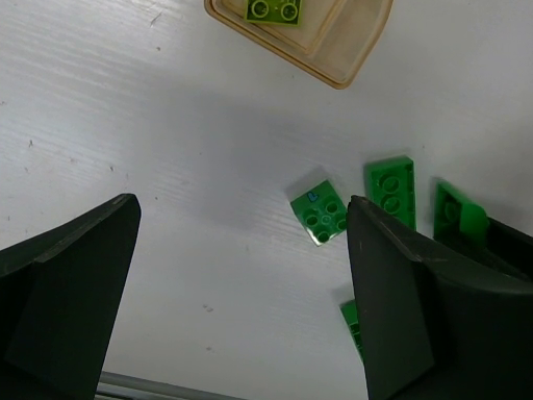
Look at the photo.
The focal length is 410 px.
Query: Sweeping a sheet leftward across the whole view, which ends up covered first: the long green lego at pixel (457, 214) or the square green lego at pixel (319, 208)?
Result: the long green lego
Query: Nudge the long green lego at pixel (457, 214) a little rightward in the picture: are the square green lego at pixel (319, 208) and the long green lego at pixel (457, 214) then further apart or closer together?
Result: further apart
